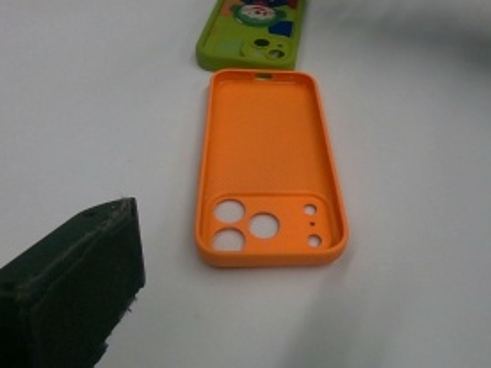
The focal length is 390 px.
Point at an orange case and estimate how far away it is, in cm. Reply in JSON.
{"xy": [271, 212], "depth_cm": 20.8}
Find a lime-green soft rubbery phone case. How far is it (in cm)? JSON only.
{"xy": [249, 40], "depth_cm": 30.3}
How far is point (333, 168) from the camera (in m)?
0.223
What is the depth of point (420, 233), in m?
0.212
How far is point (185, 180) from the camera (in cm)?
22.0
